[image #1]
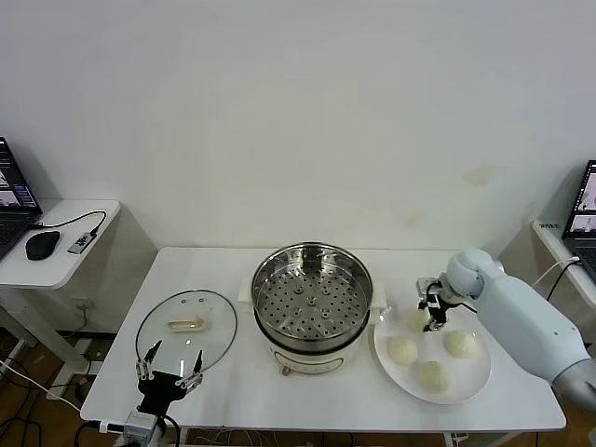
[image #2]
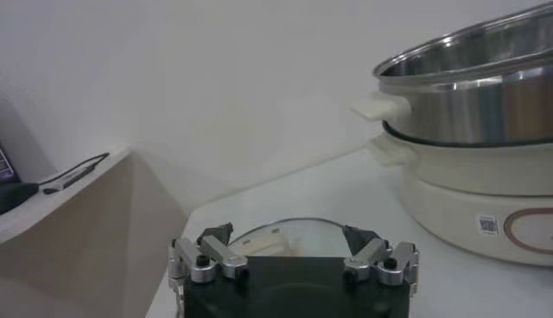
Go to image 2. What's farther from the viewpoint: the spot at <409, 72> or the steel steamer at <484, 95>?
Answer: the spot at <409, 72>
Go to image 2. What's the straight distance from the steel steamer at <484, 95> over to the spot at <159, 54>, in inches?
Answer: 23 in
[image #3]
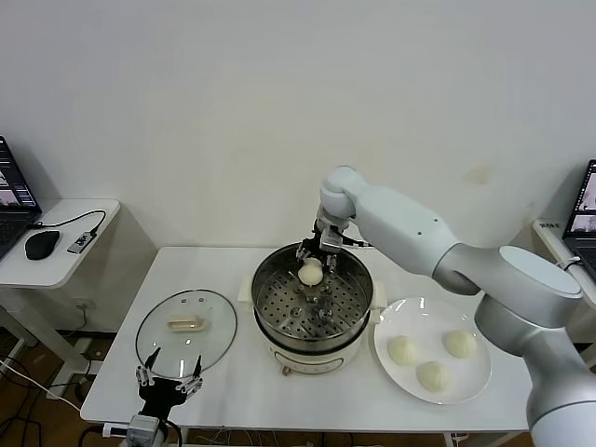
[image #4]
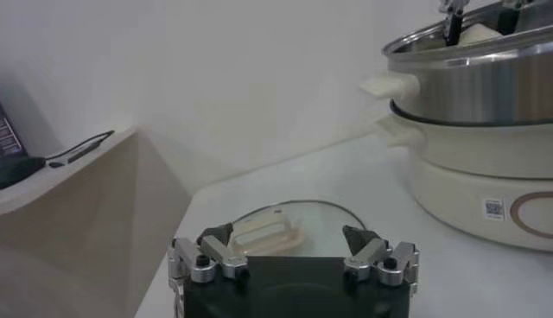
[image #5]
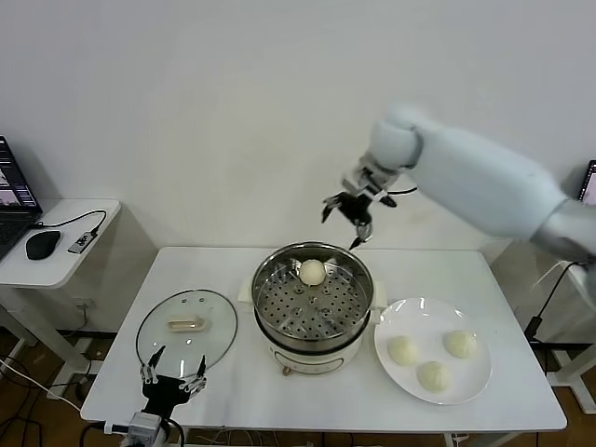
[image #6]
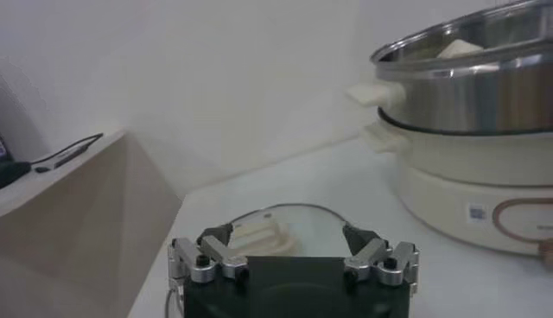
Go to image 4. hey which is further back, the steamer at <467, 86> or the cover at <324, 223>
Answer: the cover
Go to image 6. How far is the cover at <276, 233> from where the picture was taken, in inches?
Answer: 15 in
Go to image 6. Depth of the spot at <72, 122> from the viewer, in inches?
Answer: 26 in
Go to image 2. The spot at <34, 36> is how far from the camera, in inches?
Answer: 23 in
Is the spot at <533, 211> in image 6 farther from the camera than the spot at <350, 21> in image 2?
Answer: no
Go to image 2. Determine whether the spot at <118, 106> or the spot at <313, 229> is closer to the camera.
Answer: the spot at <313, 229>
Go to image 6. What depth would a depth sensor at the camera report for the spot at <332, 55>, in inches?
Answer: 25 in
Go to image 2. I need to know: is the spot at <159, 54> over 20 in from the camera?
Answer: yes
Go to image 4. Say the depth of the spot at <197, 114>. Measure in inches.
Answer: 26 in
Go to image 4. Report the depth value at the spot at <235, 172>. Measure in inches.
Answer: 29 in
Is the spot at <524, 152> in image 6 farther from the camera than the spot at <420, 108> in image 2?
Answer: no
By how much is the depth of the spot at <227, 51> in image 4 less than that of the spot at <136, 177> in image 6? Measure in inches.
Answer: 4 in
